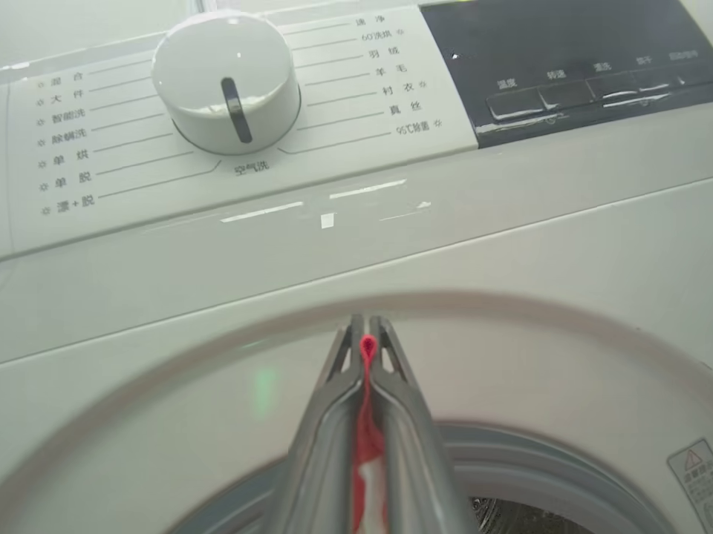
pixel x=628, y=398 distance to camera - 6.3 inches
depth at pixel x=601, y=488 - 6.3 inches
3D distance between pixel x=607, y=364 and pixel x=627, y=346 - 0.5 inches
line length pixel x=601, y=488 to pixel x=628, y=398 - 1.8 inches
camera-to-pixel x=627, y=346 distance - 6.2 inches
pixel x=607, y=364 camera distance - 6.3 inches
